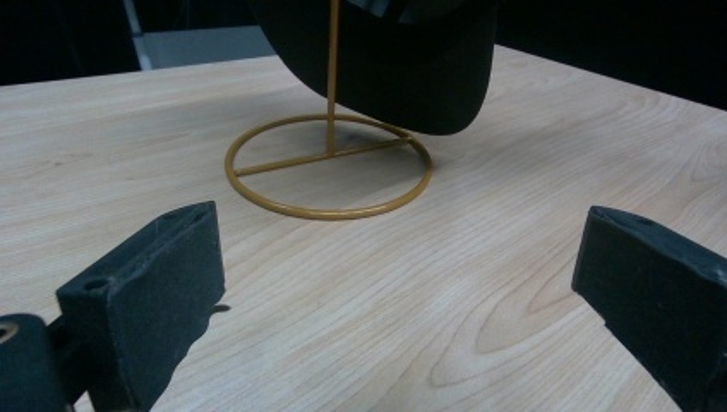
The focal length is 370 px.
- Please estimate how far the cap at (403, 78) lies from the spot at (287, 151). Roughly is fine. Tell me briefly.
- Estimated: 12 centimeters.
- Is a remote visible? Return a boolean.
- False
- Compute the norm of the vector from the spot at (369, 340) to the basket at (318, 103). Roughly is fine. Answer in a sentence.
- I can't spot any basket.
